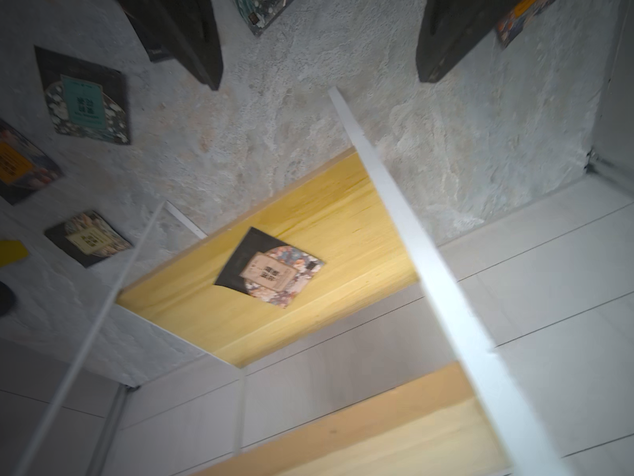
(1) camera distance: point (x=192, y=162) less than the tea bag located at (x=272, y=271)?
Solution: no
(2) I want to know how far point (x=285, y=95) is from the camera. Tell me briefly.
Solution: Looks like 326 millimeters.
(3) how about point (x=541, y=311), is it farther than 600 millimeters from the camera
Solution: no
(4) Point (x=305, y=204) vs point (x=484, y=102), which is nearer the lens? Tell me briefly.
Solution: Should be point (x=305, y=204).
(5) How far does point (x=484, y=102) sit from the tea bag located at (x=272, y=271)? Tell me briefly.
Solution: approx 369 millimeters
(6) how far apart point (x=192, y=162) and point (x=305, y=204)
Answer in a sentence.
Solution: It's about 217 millimeters.
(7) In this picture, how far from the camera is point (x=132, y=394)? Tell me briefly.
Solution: Looks like 683 millimeters.
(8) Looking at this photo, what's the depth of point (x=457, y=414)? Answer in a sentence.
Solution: It's roughly 96 millimeters from the lens.
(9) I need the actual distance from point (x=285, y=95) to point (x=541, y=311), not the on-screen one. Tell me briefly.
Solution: Straight line: 507 millimeters.
